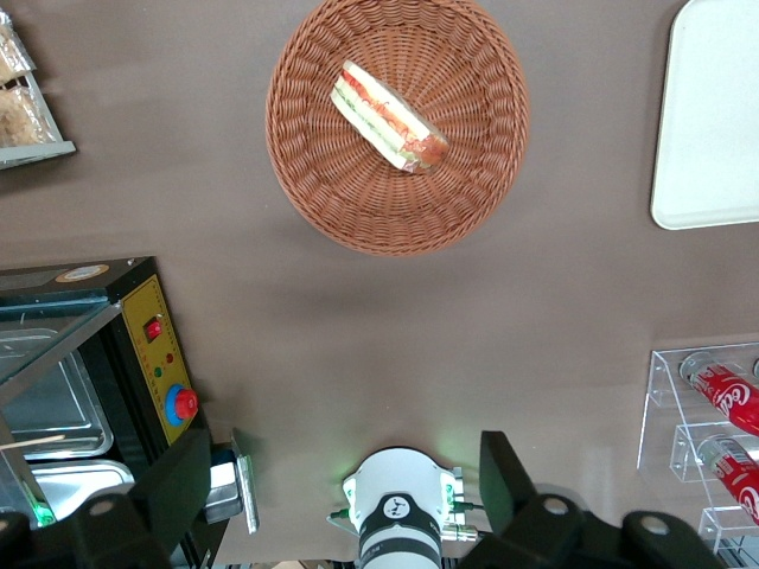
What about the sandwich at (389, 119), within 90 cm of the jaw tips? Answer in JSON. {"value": true}
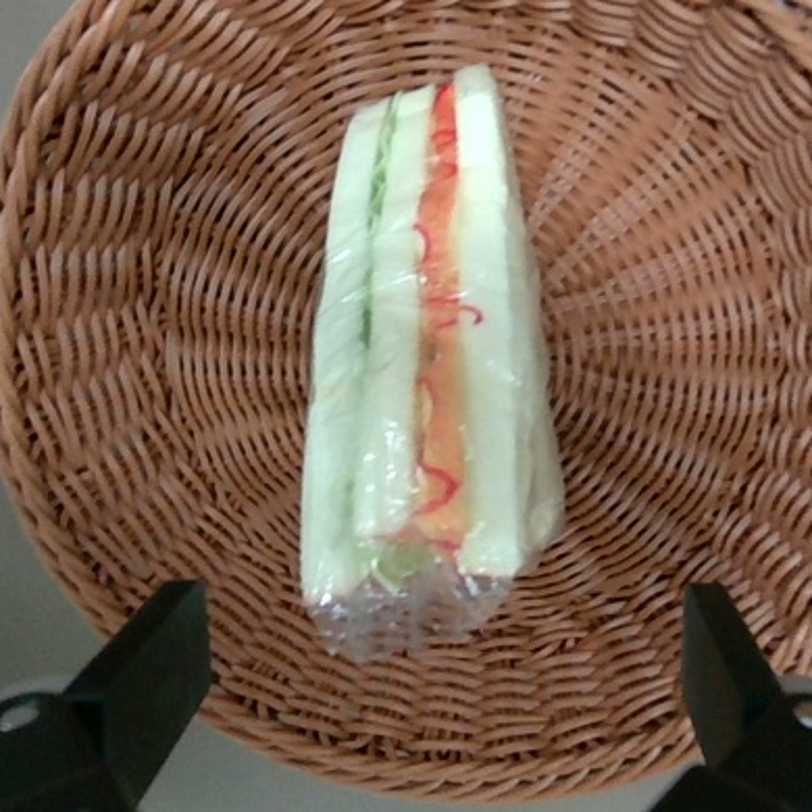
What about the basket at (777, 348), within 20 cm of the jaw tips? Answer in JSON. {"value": true}
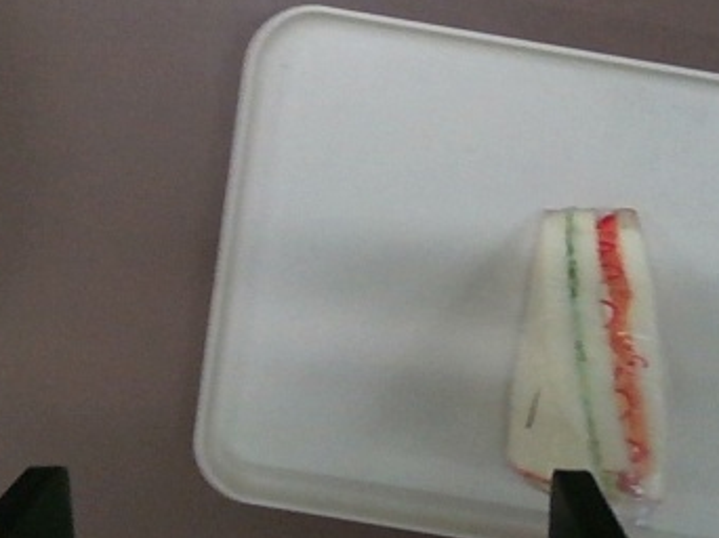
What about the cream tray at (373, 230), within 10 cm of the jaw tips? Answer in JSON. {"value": false}
